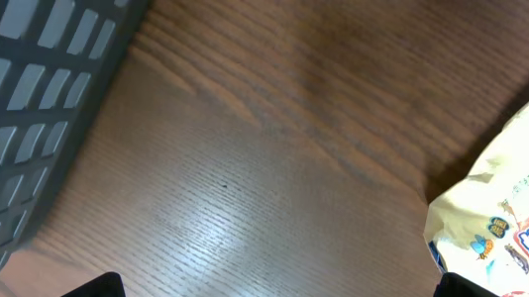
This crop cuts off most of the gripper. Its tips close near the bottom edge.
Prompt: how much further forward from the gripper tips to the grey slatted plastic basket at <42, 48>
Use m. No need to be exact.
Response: about 0.09 m

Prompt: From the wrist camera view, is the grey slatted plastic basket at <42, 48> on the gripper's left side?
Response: yes

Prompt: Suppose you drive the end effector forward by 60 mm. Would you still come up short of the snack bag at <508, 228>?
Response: yes

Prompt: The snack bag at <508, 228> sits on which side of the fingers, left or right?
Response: right

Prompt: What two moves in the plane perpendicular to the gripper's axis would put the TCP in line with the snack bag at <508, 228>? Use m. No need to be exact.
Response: right 0.16 m / down 0.05 m

